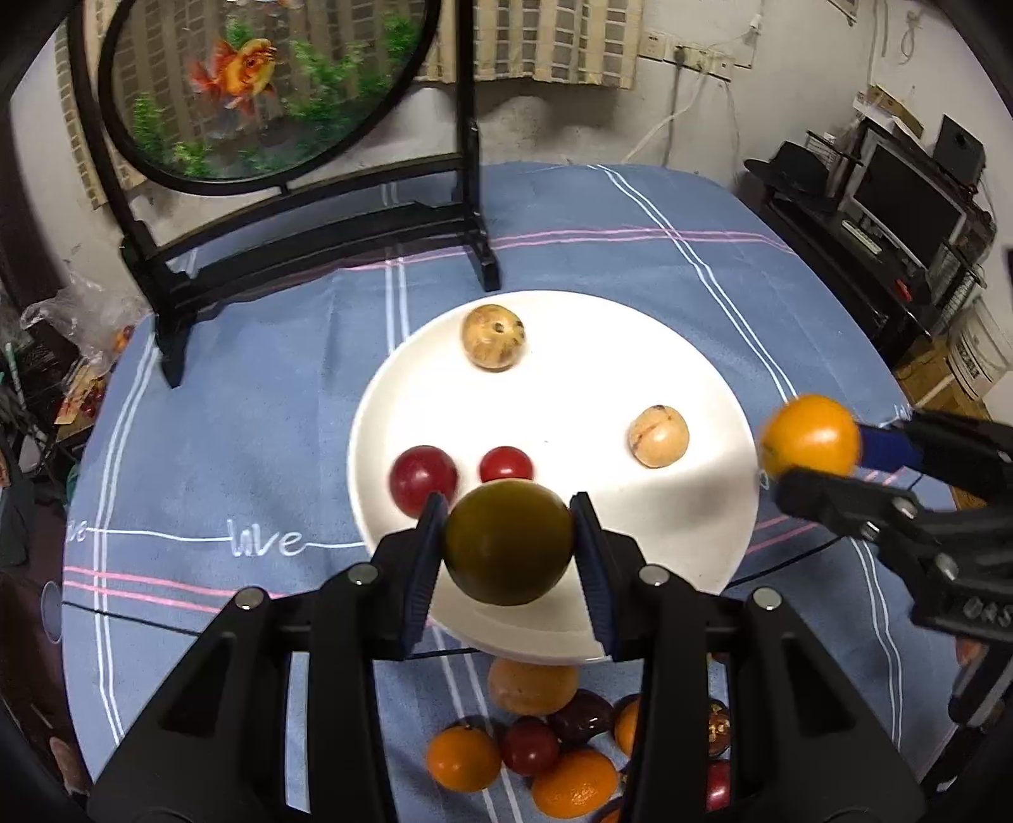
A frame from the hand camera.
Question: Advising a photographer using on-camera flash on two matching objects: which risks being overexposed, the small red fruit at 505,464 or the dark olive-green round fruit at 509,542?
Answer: the dark olive-green round fruit

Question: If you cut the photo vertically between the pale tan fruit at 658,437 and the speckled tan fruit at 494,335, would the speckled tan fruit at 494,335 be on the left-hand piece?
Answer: yes

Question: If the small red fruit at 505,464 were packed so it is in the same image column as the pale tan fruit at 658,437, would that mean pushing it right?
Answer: yes

